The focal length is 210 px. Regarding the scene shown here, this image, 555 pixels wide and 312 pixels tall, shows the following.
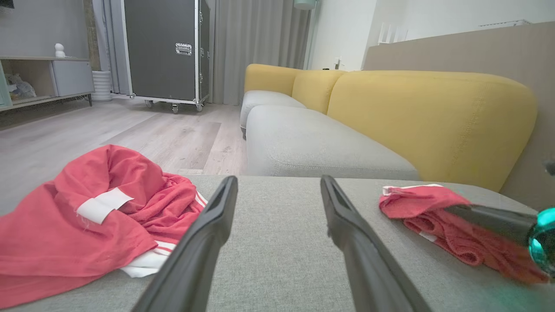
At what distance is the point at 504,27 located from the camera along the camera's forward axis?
2.597 ft

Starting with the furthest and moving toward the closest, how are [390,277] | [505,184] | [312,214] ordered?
[505,184] → [312,214] → [390,277]

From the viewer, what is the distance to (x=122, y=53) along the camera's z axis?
2.81m

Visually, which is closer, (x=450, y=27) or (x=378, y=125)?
(x=378, y=125)

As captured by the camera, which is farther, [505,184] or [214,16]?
[214,16]

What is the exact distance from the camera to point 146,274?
0.629 ft

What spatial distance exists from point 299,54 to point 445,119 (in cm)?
311.9

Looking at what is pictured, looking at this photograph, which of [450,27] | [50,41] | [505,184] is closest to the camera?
[505,184]

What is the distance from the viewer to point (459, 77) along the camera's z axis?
2.335ft

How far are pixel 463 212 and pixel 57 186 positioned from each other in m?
0.47

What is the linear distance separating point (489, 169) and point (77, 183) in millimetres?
1061

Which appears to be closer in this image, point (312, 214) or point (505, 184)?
point (312, 214)

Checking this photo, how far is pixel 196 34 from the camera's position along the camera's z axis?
6.976ft

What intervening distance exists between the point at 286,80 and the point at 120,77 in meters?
2.37

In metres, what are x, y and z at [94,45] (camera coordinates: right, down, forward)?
(-2.141, -1.408, 2.367)

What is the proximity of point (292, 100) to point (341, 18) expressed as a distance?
1031 millimetres

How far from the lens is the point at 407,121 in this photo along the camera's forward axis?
871 mm

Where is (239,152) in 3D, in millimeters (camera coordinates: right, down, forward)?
(-278, -96, 1553)

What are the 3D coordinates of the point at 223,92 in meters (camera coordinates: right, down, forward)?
(-0.864, -1.175, 3.384)

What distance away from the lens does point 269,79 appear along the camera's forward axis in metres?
2.66

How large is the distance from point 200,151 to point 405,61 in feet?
4.84

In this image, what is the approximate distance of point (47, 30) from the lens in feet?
6.28

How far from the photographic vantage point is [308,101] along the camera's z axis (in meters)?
2.06
